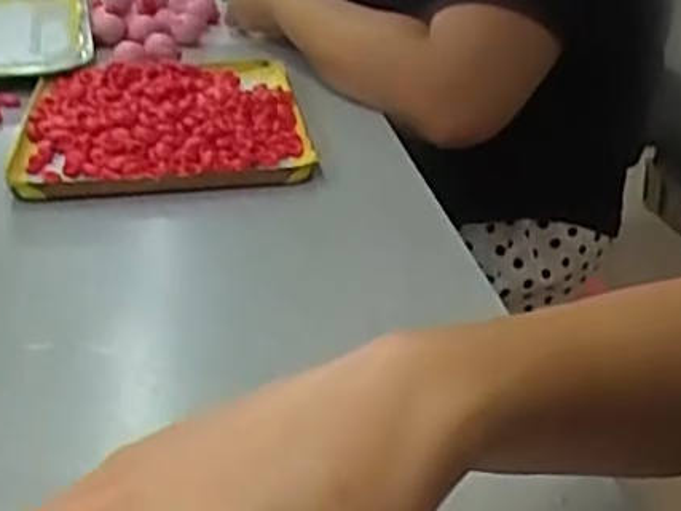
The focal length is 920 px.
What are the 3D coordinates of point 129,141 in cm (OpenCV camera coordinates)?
(-13.8, -7.5, 60.6)

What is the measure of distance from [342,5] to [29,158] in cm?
28.4

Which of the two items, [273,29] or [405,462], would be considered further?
[273,29]

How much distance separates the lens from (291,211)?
593mm

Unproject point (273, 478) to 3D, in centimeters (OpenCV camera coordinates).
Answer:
(-1.5, 5.0, 20.7)

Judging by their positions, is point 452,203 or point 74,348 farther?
point 452,203

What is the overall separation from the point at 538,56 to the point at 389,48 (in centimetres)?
14.7

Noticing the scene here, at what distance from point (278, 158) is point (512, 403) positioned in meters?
0.409

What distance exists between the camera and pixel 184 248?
594 mm

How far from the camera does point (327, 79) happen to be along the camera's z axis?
75.0cm

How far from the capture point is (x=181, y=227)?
0.587 m

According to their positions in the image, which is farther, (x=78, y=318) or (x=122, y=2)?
(x=122, y=2)

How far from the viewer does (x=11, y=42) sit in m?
0.846

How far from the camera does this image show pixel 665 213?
7.387 ft

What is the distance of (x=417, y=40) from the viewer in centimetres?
68.9

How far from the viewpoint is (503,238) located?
0.886 metres

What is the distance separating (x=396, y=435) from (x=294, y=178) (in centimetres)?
38.9

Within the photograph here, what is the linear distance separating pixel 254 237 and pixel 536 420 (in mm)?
374

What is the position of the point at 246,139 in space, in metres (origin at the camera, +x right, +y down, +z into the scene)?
(-0.064, -0.079, 0.627)

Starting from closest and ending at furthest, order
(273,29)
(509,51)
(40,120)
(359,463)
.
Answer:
(359,463) → (40,120) → (509,51) → (273,29)

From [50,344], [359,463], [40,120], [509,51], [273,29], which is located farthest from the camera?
[273,29]

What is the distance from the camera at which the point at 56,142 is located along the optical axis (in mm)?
623

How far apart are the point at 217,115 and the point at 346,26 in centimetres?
15.7
